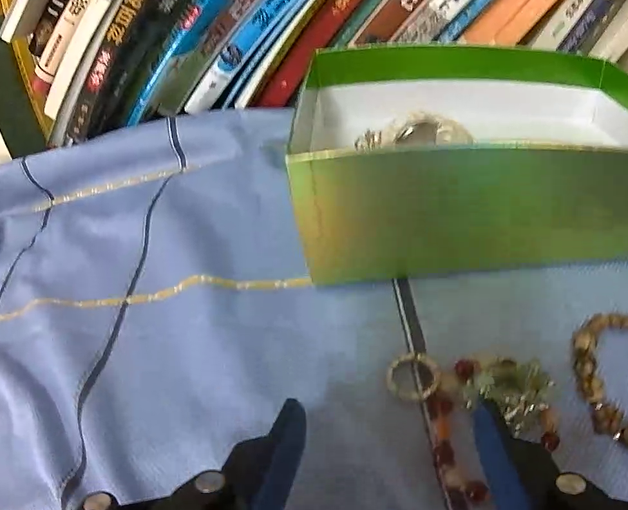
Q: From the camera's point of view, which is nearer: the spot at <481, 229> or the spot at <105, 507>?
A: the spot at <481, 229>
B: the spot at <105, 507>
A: B
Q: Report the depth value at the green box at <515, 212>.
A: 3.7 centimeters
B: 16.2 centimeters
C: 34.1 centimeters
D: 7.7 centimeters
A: B
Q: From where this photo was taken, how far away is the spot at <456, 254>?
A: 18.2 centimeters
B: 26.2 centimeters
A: A
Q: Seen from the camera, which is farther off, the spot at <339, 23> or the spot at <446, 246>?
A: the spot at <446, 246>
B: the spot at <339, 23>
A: B
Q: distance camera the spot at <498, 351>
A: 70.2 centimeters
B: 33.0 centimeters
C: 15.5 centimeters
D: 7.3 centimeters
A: C
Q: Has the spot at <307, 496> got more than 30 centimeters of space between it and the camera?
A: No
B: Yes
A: A
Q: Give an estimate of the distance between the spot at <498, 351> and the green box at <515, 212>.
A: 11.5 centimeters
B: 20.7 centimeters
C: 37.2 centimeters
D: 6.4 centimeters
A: D
